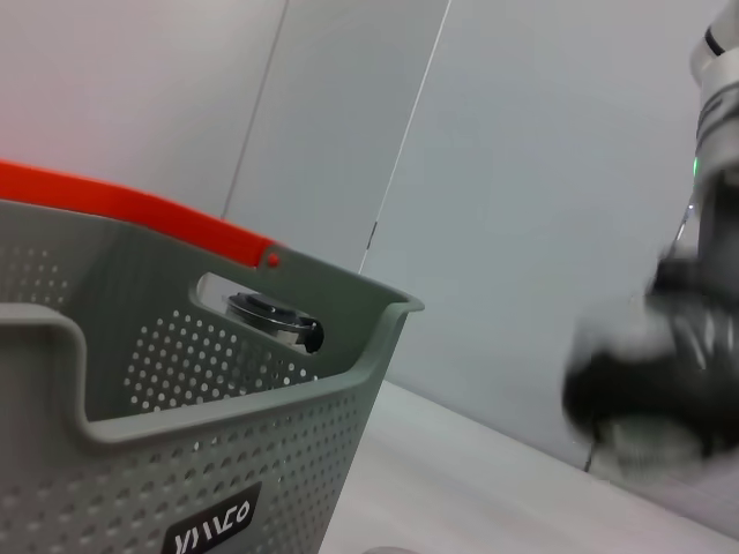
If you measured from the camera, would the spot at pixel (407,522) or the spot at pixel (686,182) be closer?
The spot at pixel (407,522).
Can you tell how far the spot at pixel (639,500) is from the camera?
It's 85.6cm away.
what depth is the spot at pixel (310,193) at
Its depth is about 82.3cm.
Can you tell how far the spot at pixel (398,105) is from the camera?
Close to 96.6cm.
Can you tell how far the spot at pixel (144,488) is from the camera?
It's about 23.3cm away.
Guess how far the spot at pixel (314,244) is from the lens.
It's roughly 88.0cm from the lens.
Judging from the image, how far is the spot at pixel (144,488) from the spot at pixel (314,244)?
The distance is about 65.7cm.
